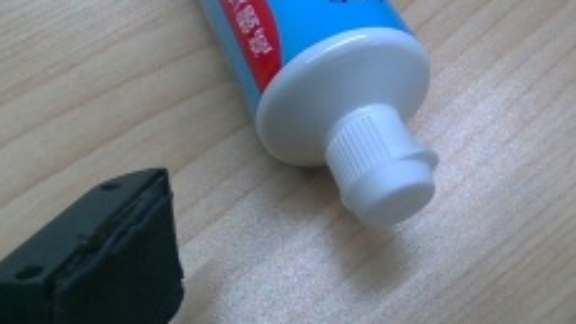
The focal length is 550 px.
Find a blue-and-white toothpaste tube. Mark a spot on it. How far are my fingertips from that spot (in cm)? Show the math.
Where the fingertips would meet: at (411, 215), depth ≈ 11.2 cm
Blue-and-white toothpaste tube: at (323, 48), depth ≈ 9.8 cm
Ahead = object depth − fingertip depth = 9.8 − 11.2 = -1.4 cm
Right of the fingertips ≈ -1.7 cm
Down from the fingertips ≈ -3.0 cm
Straight-line distance = √(ahead² + right² + down²) = √((-1.4)² + (-1.7)² + (-3.0)²) = 3.7 cm
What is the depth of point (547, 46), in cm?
15.0
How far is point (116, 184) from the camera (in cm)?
8.8
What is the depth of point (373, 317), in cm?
11.5
